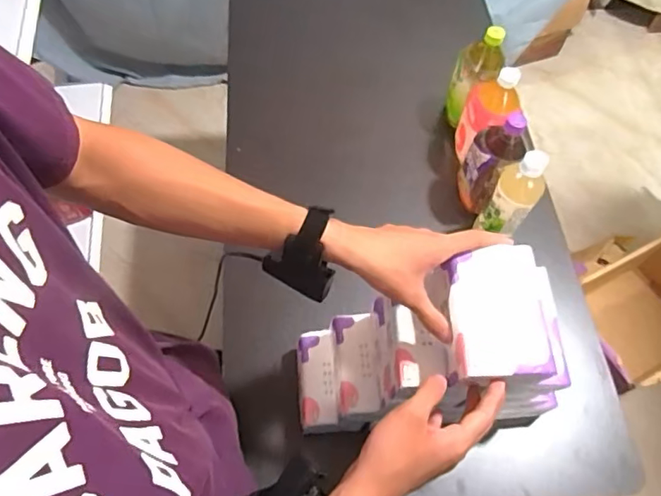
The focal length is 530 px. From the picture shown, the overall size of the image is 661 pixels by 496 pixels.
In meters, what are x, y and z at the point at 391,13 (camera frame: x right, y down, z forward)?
(0.130, -0.509, 1.143)

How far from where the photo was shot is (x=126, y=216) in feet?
1.538

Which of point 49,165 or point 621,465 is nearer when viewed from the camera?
point 49,165

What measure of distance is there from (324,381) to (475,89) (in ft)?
1.785

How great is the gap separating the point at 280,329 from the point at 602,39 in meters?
2.018

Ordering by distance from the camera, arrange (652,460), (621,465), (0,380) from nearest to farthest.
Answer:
(0,380) < (621,465) < (652,460)

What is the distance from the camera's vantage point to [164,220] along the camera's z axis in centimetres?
47.0

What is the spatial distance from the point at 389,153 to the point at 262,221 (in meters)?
0.608

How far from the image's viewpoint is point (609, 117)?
197.0cm

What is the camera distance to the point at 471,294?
0.518m

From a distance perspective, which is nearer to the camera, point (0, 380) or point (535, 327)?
point (0, 380)

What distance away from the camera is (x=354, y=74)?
1.094 metres

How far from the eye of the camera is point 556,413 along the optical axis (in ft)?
2.554

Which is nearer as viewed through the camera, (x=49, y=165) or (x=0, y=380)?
(x=0, y=380)

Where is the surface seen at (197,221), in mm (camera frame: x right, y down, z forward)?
(-118, -24, 470)

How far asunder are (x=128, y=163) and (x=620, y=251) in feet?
4.664

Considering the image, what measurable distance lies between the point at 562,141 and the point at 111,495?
202.2 cm

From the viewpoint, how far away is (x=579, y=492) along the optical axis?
73.6 centimetres

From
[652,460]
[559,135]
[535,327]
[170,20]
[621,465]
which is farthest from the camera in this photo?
[559,135]

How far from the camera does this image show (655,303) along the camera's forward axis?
4.635ft

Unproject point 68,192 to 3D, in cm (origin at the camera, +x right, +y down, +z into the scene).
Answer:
(-22.1, -4.7, 44.4)

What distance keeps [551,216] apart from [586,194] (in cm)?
109.8

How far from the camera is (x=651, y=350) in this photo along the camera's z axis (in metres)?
1.423
